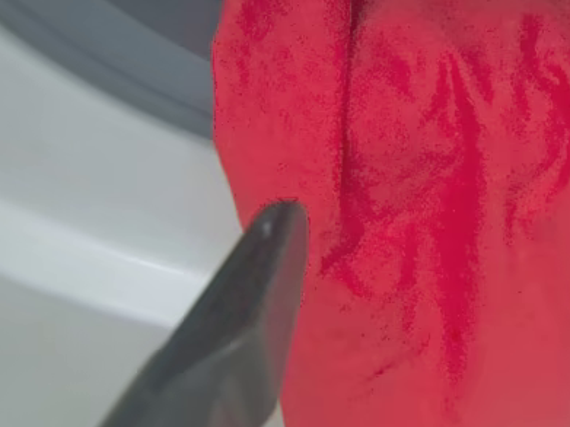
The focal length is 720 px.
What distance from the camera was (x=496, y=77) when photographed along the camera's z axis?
0.21m

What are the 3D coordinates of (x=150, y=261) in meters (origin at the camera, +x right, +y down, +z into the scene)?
(-0.049, 0.018, 0.292)

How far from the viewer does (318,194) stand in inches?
8.39

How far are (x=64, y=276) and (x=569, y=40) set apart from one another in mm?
196

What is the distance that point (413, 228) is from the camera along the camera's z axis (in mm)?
225

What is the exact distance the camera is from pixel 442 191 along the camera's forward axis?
220mm

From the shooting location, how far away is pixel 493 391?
0.23 metres

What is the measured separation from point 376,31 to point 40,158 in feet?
0.40

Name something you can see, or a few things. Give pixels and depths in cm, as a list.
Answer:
- hanging garment (448, 257): 22.5 cm

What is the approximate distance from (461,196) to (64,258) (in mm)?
149

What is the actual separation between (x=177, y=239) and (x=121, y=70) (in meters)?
0.08

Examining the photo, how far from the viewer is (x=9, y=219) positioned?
0.28m

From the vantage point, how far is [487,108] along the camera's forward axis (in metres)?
0.21

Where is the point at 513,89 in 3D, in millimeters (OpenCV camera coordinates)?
(68, -38, 209)

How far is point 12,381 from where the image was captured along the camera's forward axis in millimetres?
343
